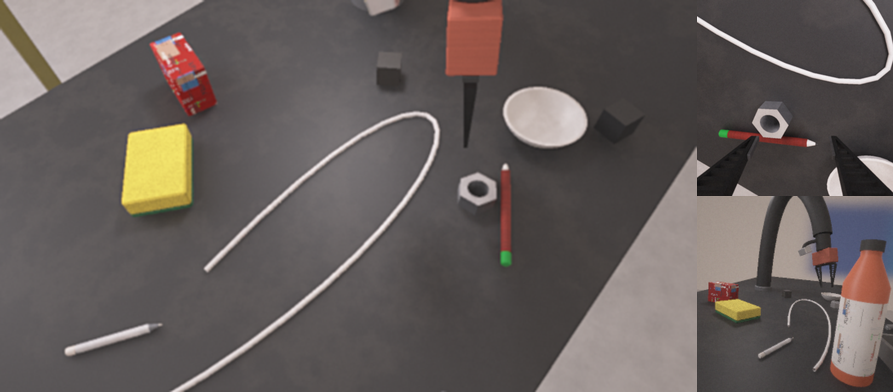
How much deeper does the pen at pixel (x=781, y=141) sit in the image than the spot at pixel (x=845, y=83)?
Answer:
approximately 46 millimetres
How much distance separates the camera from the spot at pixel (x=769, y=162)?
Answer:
approximately 268 millimetres
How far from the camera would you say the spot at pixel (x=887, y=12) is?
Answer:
approximately 157 millimetres
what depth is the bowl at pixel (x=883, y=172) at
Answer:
approximately 224 millimetres
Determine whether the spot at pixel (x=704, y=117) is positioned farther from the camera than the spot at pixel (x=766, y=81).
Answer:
yes
